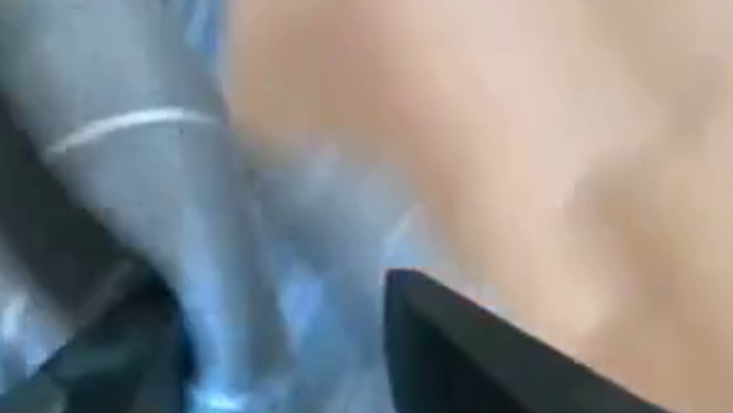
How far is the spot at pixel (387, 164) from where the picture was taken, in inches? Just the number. 11.9
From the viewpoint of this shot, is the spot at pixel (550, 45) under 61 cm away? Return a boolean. true
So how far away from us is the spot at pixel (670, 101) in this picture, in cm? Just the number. 35.1
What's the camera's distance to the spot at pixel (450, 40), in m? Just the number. 0.331
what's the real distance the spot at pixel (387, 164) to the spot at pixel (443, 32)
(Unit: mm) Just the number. 67
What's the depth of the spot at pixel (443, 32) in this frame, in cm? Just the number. 33.2
